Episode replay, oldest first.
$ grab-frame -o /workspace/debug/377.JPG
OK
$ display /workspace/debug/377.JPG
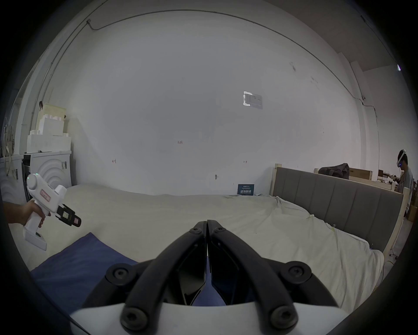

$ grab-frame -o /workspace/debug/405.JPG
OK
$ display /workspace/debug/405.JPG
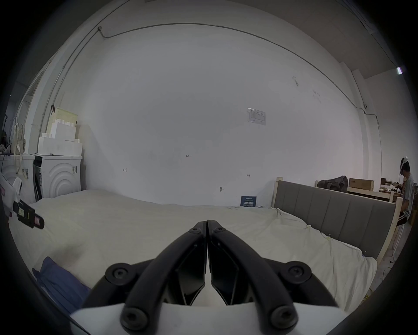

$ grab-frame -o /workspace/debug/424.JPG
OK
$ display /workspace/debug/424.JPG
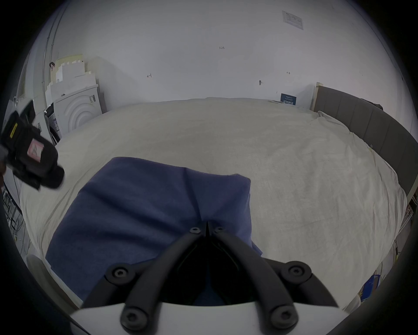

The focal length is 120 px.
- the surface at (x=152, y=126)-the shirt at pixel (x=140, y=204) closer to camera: the shirt at pixel (x=140, y=204)
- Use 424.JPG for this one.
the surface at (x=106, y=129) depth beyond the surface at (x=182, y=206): 266 millimetres
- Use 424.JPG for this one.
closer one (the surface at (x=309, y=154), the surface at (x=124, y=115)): the surface at (x=309, y=154)
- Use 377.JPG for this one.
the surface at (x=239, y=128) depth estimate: 1101 millimetres
